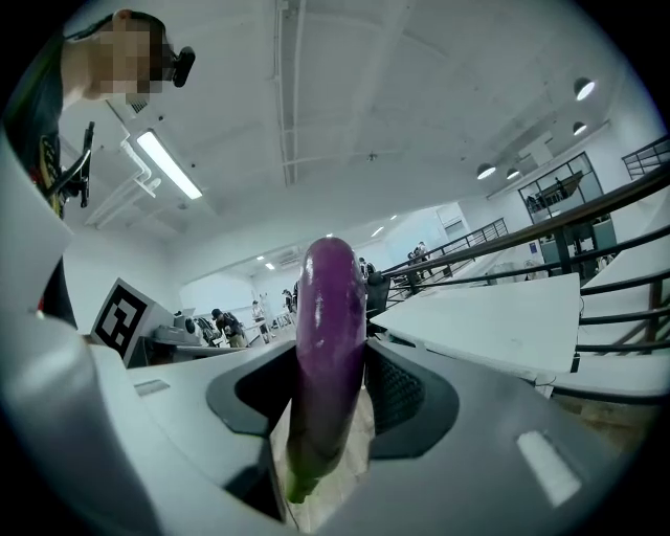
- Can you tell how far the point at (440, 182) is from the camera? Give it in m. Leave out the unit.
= 4.01
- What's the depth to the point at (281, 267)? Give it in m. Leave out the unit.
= 6.25
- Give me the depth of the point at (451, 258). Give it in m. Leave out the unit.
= 1.10
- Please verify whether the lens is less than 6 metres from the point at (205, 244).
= Yes.
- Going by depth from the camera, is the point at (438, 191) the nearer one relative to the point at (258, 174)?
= No.
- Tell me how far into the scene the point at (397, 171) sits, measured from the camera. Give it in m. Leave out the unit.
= 3.69
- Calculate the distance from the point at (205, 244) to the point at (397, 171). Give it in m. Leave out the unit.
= 4.87
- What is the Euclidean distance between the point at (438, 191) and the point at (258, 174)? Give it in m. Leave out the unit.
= 4.77
